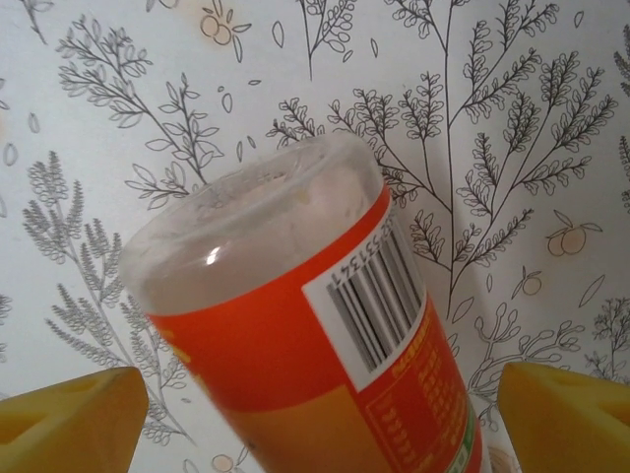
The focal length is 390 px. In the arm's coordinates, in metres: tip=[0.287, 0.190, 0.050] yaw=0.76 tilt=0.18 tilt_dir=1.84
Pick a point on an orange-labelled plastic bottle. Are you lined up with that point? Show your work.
Orange-labelled plastic bottle: pixel (325, 335)
Spot straight below the gripper: (322, 382)
Error right in the image: about -0.002 m
Error up in the image: about 0.027 m
Image right, in the arm's axes = (cos(yaw), sin(yaw)) = (cos(0.76), sin(0.76)) = (0.725, 0.689)
Image up, in the arm's axes = (-sin(yaw), cos(yaw)) = (-0.689, 0.725)
Move = error right * image right + error up * image up = -0.002 * (0.725, 0.689) + 0.027 * (-0.689, 0.725) = (-0.020, 0.018) m
Target = tip + move = (0.287, 0.190) + (-0.020, 0.018) = (0.267, 0.208) m
Distance to move = sqrt((-0.020)^2 + 0.018^2) = 0.027 m
Lined up (within 0.02 m)? 0.027 >= 0.02, so no
